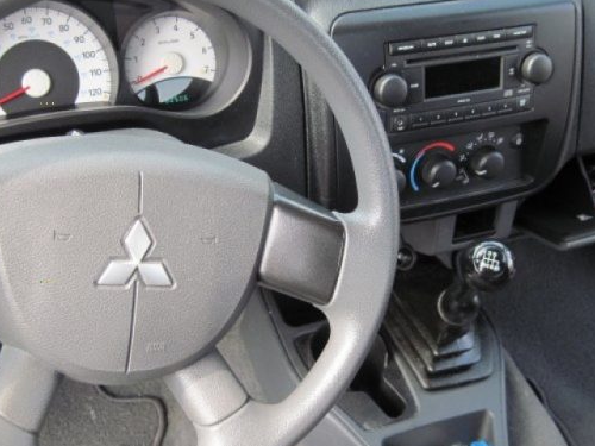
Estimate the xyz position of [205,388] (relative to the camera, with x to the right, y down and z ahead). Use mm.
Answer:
(-94, 169, 876)

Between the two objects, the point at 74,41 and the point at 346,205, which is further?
the point at 346,205

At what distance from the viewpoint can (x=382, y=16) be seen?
1.16 metres

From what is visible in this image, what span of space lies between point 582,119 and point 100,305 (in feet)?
2.96

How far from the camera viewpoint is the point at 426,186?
130 centimetres

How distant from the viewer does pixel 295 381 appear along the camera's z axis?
1.39 meters

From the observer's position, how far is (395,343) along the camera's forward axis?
149 centimetres

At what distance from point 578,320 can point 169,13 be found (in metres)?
1.31

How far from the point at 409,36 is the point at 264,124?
0.24 meters

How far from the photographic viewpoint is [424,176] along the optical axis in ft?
4.20

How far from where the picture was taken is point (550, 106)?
1318 millimetres

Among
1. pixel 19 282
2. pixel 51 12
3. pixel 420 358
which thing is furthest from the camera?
pixel 420 358

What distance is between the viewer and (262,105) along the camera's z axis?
1122mm

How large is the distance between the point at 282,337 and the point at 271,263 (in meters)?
0.57

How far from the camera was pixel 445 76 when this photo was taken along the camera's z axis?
1.22 meters

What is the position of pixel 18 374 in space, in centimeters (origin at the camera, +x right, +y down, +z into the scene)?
(-27, 15, 82)

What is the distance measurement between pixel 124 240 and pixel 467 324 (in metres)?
0.83

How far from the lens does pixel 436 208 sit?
1335 millimetres

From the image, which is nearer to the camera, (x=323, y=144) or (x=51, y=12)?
(x=51, y=12)

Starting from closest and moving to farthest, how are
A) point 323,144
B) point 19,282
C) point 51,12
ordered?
point 19,282, point 51,12, point 323,144

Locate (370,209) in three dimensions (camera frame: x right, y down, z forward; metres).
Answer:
(0.07, -0.01, 0.87)

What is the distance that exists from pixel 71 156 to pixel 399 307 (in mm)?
874

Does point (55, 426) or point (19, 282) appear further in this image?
point (55, 426)
